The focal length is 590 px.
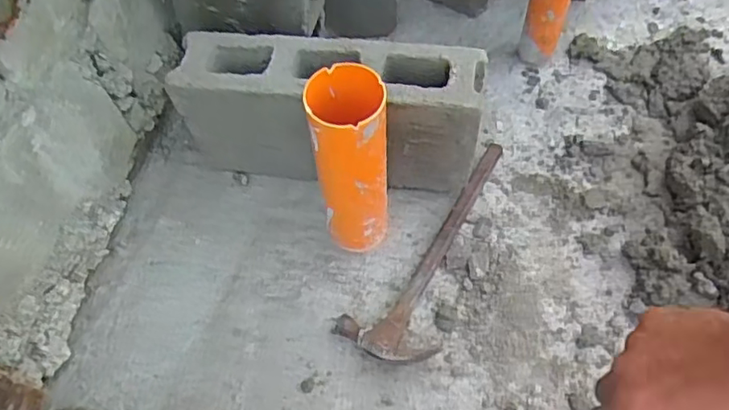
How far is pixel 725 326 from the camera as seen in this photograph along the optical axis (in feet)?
1.083

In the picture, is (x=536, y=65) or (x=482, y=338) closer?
(x=482, y=338)

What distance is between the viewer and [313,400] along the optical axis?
732 millimetres

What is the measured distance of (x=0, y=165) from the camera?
651 millimetres

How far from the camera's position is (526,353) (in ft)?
2.466

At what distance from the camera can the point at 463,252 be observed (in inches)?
31.65

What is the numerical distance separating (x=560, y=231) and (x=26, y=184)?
686mm

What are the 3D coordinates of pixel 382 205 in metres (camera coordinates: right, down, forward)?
(0.023, 0.001, 0.739)

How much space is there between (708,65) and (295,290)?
0.735 metres

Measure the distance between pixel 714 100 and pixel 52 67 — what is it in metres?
0.896

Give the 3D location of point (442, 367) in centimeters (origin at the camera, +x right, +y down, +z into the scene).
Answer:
(9.7, 20.4, 74.5)

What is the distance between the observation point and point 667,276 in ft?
2.504

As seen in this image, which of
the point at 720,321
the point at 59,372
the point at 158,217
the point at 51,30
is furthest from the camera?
the point at 158,217

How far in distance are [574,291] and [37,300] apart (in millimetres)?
686

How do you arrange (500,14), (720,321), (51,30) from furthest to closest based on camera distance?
(500,14) → (51,30) → (720,321)

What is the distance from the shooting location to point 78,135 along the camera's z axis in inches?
29.96

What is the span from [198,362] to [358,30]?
0.585 m

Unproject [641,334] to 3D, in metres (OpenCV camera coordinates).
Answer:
(0.164, 0.077, 0.351)

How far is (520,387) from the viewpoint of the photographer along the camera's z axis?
73.1 centimetres

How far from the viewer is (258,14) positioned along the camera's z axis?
0.818 metres

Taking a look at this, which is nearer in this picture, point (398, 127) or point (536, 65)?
point (398, 127)

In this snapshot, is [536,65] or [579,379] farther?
[536,65]

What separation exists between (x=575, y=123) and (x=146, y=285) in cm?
67.6
